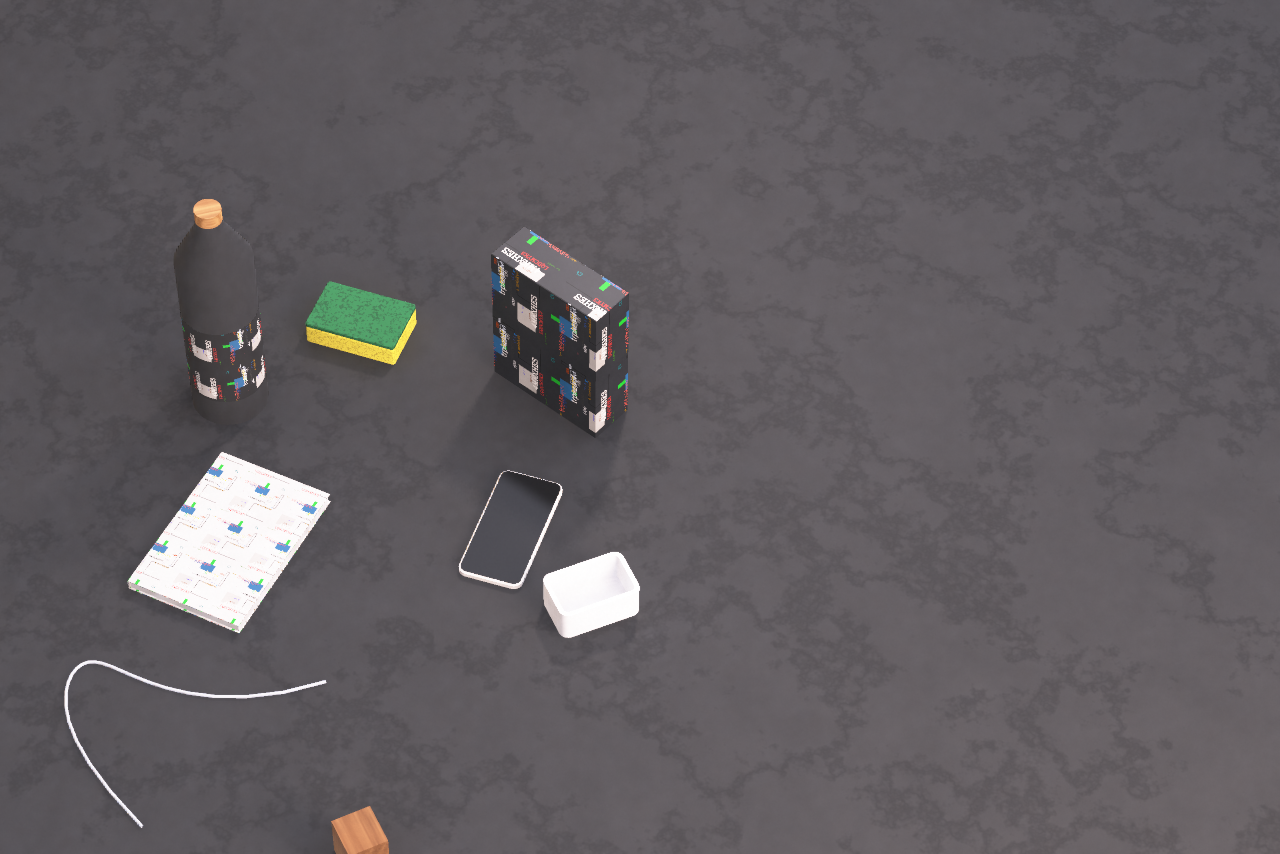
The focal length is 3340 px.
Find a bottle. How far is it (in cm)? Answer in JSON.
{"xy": [221, 319], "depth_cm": 368.0}
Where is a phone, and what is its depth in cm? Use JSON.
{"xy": [510, 529], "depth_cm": 371.5}
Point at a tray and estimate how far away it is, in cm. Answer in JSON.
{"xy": [591, 594], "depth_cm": 366.5}
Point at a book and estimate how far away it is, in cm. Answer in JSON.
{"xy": [229, 542], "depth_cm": 369.1}
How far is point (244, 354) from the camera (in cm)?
373.8
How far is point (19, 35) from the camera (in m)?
4.224
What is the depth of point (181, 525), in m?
3.706
